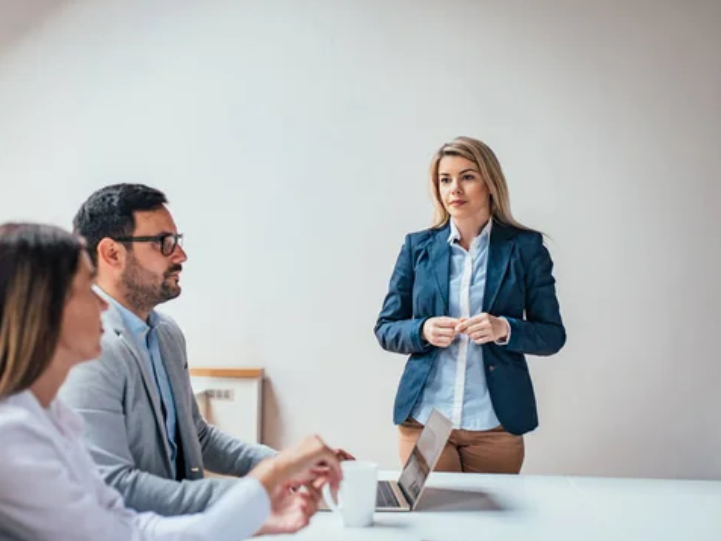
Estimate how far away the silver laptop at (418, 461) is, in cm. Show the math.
Endpoints: (437, 411), (388, 511)
True size: about 21.5 cm
Size in pixels = sqrt((437 - 388)^2 + (511 - 411)^2) = 111 px
Focal length: about 870 px
Depth = focal length * true size / size in pixels = 870 * 21.5 / 111 = 168.5 cm
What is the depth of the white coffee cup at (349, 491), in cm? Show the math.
Endpoints: (350, 460), (350, 527)
True size: about 11.5 cm
Size in pixels = 527 - 460 = 67 px
Depth = focal length * true size / size in pixels = 870 * 11.5 / 67 = 149.3 cm
